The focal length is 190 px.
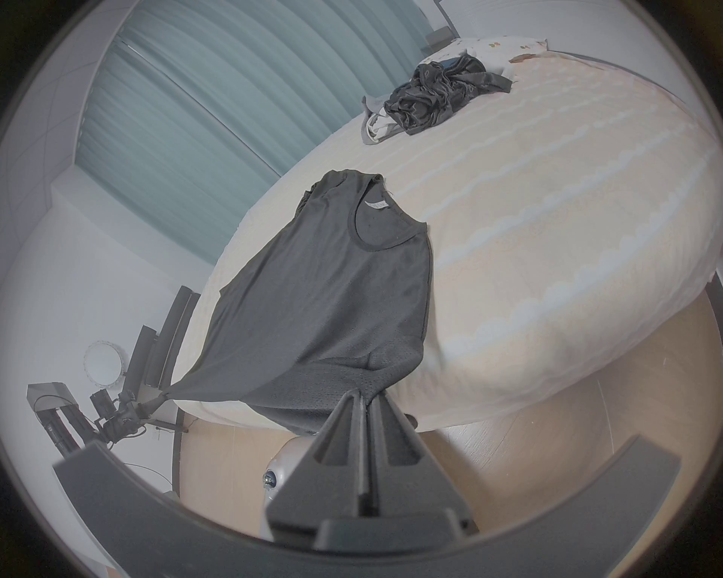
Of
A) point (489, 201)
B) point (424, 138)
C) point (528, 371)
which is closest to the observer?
point (528, 371)

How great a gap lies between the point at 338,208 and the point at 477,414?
372 millimetres

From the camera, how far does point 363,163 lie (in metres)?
0.414

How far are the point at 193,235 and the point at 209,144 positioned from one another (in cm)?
114.0

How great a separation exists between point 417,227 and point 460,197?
0.209ft

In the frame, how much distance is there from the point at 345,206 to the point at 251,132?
1.640 m

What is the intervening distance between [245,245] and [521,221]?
0.862 meters

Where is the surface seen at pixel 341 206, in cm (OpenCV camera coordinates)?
(-3.6, -15.3, 34.3)

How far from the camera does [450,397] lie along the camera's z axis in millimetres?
137

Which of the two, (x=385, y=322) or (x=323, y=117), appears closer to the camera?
(x=385, y=322)

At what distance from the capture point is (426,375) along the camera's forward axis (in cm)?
13.9

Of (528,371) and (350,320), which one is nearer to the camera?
(528,371)

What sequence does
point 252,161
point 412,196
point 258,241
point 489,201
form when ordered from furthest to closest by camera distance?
point 252,161 > point 258,241 > point 412,196 > point 489,201

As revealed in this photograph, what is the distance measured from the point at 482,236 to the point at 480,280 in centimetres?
4.6

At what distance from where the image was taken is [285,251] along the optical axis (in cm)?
38.7

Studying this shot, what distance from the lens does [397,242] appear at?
8.21 inches

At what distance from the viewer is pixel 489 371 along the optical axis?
0.121 metres

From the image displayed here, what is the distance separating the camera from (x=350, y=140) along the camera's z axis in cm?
64.3

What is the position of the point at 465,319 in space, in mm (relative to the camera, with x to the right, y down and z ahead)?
(79, 23, 136)

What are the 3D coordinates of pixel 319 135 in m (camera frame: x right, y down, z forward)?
(-0.339, -1.232, 1.293)

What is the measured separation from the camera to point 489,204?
6.59 inches

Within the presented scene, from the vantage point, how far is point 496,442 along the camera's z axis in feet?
1.114
